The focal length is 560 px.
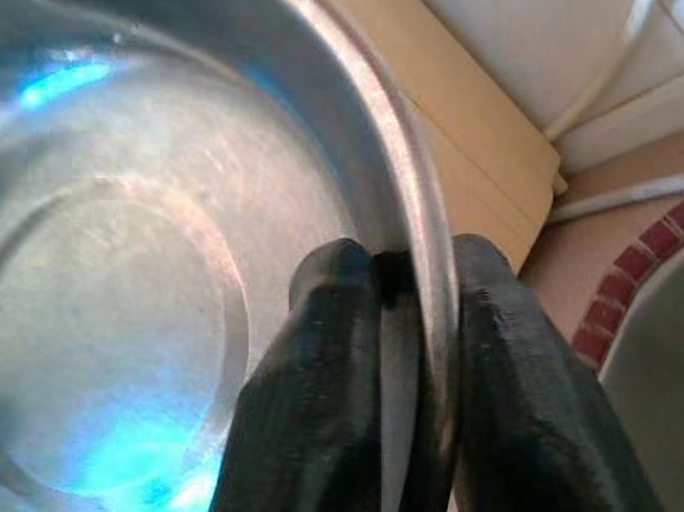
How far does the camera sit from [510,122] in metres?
0.385

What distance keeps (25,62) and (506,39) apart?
1.086 ft

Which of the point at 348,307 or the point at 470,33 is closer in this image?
the point at 348,307

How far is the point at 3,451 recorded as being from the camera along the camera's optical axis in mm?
138

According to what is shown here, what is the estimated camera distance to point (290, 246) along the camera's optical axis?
0.121 metres

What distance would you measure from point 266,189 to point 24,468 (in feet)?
0.287

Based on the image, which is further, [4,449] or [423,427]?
[4,449]

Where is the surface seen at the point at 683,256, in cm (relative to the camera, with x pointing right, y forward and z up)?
(18.6, 28.8, 0.0)

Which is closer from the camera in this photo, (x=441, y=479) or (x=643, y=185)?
(x=441, y=479)

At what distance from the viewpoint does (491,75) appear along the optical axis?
414 millimetres

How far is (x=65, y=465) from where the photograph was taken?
0.439ft

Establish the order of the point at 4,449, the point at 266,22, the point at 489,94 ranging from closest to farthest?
the point at 266,22 < the point at 4,449 < the point at 489,94

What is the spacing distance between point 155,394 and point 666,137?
36.4cm

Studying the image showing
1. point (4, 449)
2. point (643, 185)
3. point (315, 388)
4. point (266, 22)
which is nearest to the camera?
point (315, 388)

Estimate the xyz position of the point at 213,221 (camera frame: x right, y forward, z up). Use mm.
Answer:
(-30, 131, 8)

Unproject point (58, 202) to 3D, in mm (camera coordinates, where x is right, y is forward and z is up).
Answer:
(-73, 145, 14)

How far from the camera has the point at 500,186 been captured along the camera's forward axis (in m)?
0.358

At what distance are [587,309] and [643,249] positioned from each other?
49mm

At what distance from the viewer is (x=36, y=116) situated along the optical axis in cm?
14.6

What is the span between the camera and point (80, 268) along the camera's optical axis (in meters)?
0.141

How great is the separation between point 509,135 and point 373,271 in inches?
13.05

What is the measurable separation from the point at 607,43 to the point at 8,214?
34.3 cm

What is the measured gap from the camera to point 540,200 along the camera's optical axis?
37.1cm
